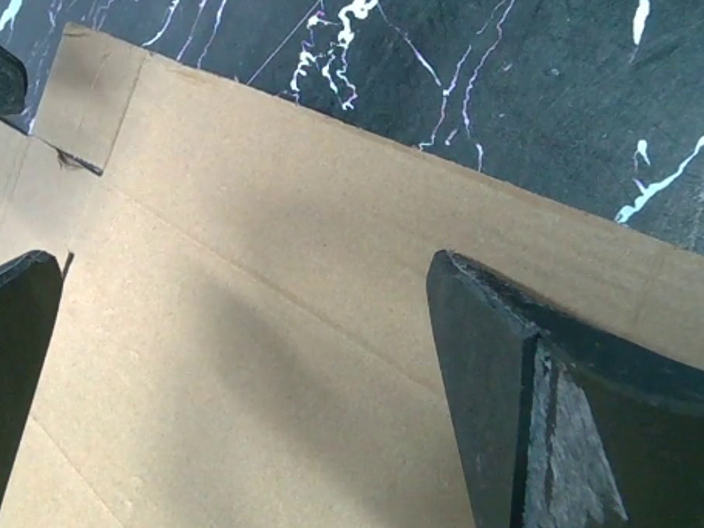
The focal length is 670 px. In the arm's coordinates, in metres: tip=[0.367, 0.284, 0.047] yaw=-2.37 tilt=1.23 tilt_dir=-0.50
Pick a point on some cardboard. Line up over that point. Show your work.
Cardboard: at (238, 426)
Going straight down, the gripper lands at: (325, 279)
Gap right in the image ≈ -0.031 m
Gap up in the image ≈ -0.039 m
Image right, in the arm's axes = (cos(yaw), sin(yaw)) = (cos(-2.37), sin(-2.37)) = (-0.717, -0.697)
Image up, in the arm's axes = (-sin(yaw), cos(yaw)) = (0.697, -0.717)
Move = gap right * image right + gap up * image up = -0.031 * (-0.717, -0.697) + (-0.039) * (0.697, -0.717) = (-0.005, 0.050) m
Target = tip + move = (0.367, 0.284) + (-0.005, 0.050) = (0.362, 0.334) m
Length of the move = sqrt((-0.005)^2 + 0.050^2) = 0.050 m
Lined up before moving (within 0.02 m)? 0.050 >= 0.02, so no
